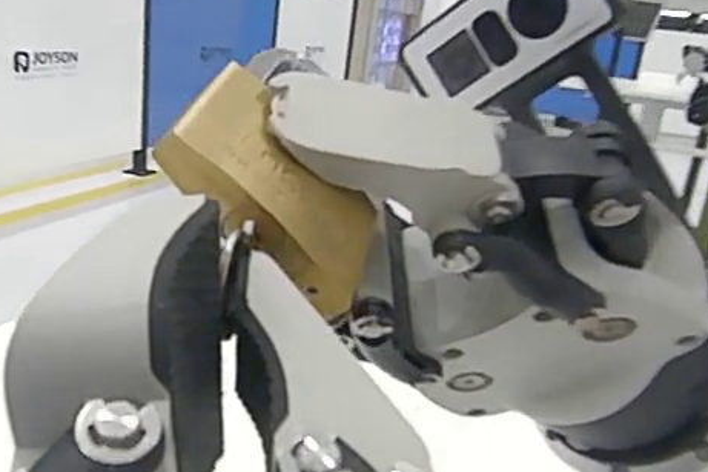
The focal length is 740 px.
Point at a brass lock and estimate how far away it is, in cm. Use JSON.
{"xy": [255, 169], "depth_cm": 13.1}
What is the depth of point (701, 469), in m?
0.212
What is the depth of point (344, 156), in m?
0.135
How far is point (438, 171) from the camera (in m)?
0.140
